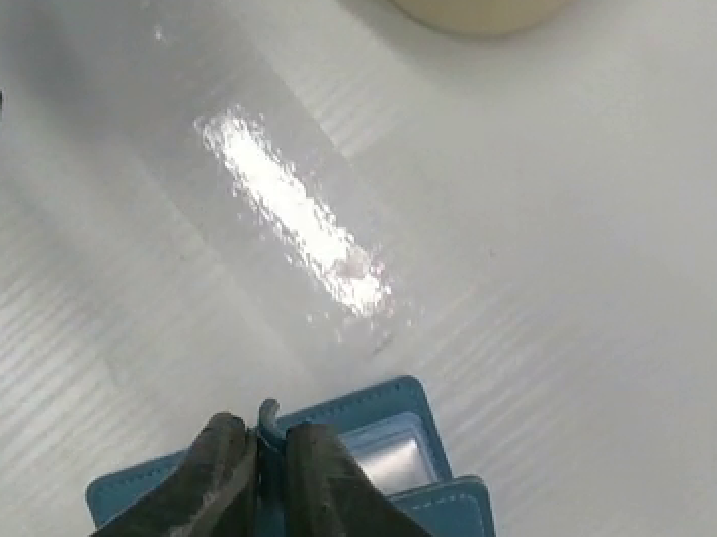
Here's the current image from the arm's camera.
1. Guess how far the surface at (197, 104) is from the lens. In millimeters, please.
around 233mm
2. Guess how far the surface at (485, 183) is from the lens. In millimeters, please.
around 245mm
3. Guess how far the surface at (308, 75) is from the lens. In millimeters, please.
around 239mm
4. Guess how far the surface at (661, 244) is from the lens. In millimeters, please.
around 253mm
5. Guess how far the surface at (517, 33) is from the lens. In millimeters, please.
around 250mm
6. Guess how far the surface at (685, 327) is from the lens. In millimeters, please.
around 253mm
